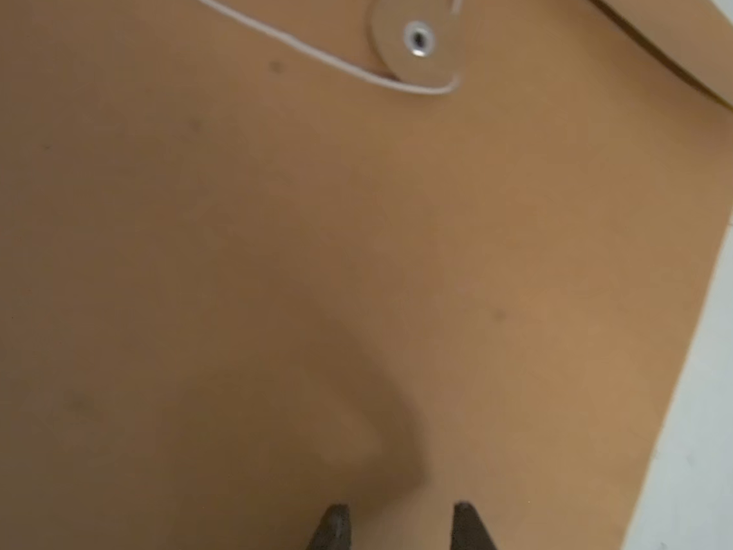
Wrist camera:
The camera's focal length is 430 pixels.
<question>How far forward, along the gripper's axis, is the brown paper located at (x=145, y=288) from the tips of the jaws?</question>
<answer>0.7 inches</answer>
<question>sideways + vertical offset from gripper axis to the brown paper located at (x=145, y=288)</question>
<answer>left 1.9 inches, then up 1.6 inches</answer>
